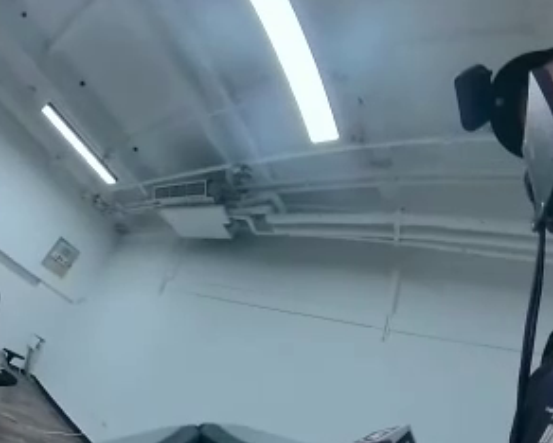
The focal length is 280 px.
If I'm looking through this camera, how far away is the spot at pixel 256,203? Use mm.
Approx. 3255 mm.
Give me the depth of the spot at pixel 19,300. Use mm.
Approx. 3310 mm.
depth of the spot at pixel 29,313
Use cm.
Approx. 341.6 cm.
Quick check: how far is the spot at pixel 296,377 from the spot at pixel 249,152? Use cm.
Approx. 253.7 cm.
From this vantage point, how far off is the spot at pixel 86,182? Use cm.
Approx. 440.8 cm.
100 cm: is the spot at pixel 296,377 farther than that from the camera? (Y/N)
Y.
